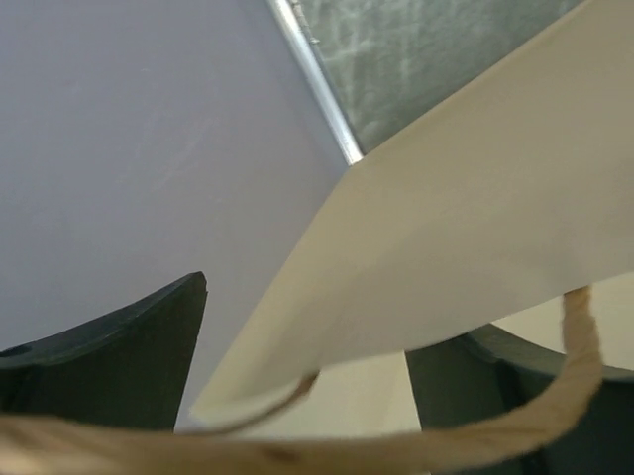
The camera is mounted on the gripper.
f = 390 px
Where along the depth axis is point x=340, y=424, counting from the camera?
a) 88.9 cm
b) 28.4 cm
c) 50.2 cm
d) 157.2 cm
b
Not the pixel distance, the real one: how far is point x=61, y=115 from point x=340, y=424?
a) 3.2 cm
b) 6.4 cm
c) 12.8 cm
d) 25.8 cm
d
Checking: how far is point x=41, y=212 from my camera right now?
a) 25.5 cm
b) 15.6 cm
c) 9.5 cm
b
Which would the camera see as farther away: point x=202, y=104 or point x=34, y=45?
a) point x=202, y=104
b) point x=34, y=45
a
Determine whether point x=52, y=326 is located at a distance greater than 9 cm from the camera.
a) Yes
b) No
a
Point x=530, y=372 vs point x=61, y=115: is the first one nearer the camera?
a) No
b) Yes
b
